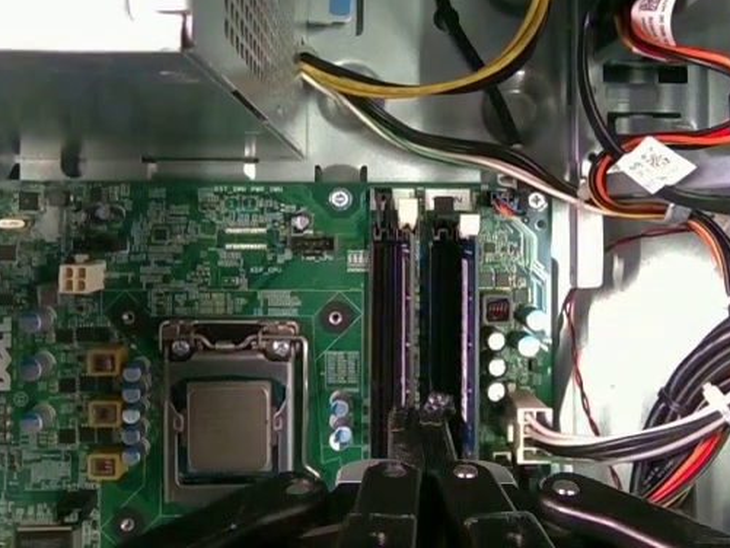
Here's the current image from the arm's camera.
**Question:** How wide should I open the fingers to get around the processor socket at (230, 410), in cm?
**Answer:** approximately 3.0 centimeters

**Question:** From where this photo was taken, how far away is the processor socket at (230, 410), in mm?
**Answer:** approximately 203 millimeters

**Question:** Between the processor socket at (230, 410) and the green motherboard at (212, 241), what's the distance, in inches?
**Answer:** approximately 2.4 inches

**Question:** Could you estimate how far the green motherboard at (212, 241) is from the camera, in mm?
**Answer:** approximately 211 millimeters

